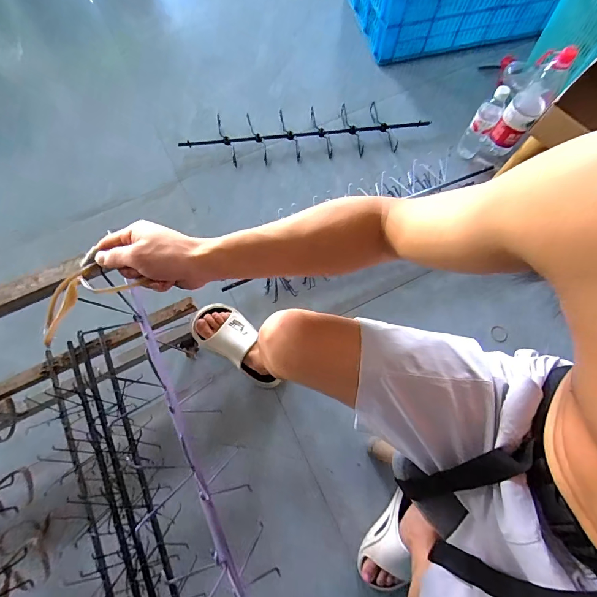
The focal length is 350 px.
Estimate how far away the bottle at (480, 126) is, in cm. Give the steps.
Opposite edges: (506, 85), (461, 157)
Physical span ≈ 22.7 cm
Apparent span = √((506 − 461)² + (157 − 85)²) = 85 px
Distance = focal length × physical span ÷ apparent span = 350 × 22.7 ÷ 85 = 93.5 cm
